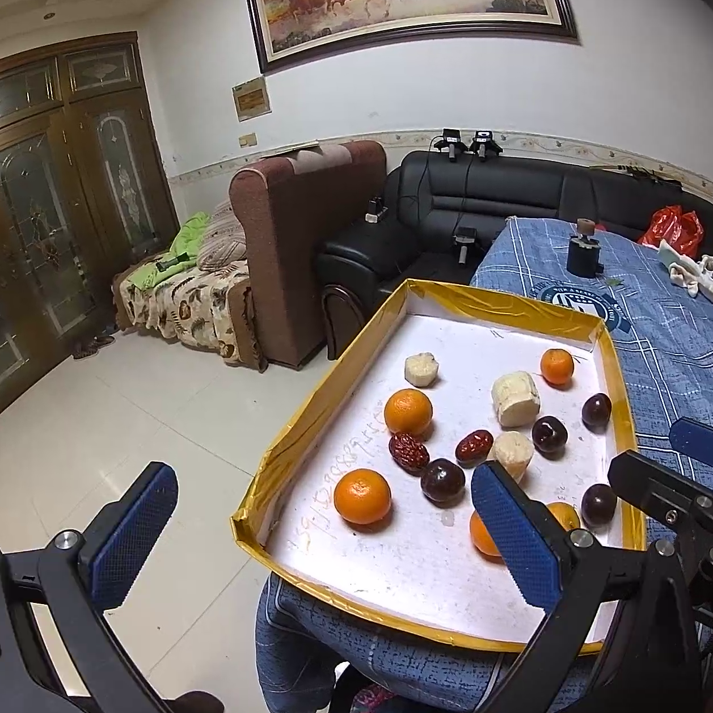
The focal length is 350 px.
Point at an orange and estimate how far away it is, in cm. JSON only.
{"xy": [361, 493], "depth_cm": 18.8}
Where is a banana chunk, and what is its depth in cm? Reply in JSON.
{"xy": [515, 396], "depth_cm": 22.8}
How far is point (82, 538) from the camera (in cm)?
6.1
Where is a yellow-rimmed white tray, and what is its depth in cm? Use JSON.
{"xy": [418, 577], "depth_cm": 16.4}
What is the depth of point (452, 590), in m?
0.154
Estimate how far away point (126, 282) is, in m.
2.011
